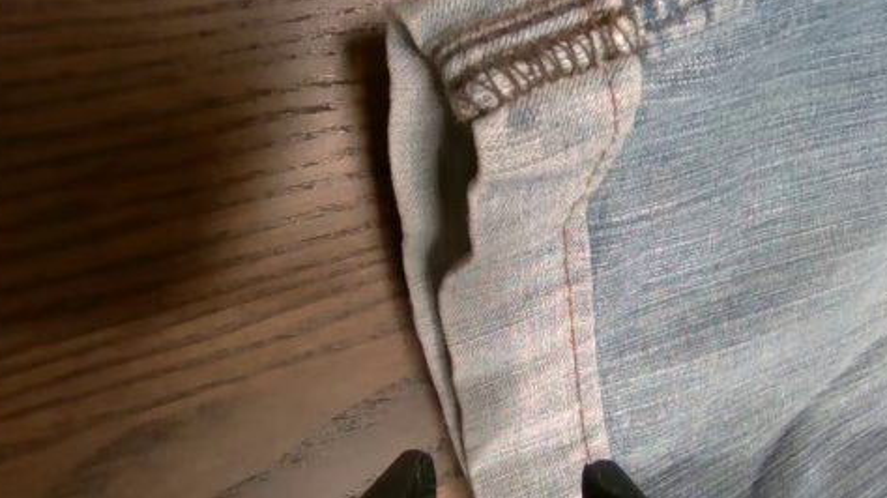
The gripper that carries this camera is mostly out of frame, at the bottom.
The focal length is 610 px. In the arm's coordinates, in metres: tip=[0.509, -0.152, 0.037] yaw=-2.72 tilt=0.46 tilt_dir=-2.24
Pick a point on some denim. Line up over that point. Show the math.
Denim: at (749, 133)
Going straight down, the gripper lands at: (431, 376)
Error right in the image ≈ 0.083 m
Error up in the image ≈ 0.051 m
Image right, in the arm's axes = (cos(yaw), sin(yaw)) = (cos(-2.72), sin(-2.72)) = (-0.912, -0.409)
Image up, in the arm's axes = (-sin(yaw), cos(yaw)) = (0.409, -0.912)
Move = error right * image right + error up * image up = 0.083 * (-0.912, -0.409) + 0.051 * (0.409, -0.912) = (-0.055, -0.080) m
Goal = tip + move = (0.509, -0.152) + (-0.055, -0.080) = (0.454, -0.232) m
Length of the move = sqrt((-0.055)^2 + (-0.080)^2) = 0.097 m
Lined up before the move (within 0.02 m)? 0.097 >= 0.02, so no
